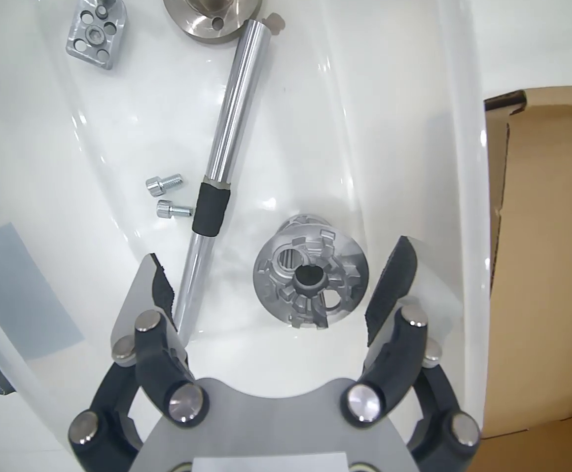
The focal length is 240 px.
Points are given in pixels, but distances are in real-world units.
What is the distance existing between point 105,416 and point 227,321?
0.14 m

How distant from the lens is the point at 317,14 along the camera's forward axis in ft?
0.41

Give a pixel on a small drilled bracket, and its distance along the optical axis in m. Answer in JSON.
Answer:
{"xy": [95, 29], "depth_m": 0.121}

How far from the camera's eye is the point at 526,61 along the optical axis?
126mm

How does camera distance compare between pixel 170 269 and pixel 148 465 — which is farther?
pixel 170 269

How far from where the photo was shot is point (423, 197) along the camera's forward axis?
0.16 metres

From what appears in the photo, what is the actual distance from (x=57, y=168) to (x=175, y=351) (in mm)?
170

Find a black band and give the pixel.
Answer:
[211,209]

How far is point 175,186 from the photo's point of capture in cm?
16.1

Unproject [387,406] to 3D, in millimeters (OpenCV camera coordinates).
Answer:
(26, 44, 61)

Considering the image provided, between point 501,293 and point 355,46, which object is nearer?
point 355,46

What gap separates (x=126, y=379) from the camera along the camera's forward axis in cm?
7.6

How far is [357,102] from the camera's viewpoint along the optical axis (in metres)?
0.14

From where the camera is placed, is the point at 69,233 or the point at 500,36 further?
the point at 69,233

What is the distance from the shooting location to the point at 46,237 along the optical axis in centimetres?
17.2

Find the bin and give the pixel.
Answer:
(452,116)

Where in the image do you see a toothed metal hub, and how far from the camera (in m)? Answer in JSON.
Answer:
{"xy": [310, 281], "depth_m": 0.114}

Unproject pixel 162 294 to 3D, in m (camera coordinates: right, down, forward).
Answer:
(-0.051, 0.025, 0.097)

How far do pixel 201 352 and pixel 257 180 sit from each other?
0.516 feet

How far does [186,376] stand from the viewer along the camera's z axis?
0.216 ft

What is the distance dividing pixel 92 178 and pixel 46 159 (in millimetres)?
36

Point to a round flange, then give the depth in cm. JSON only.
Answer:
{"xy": [212, 0], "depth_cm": 11.0}
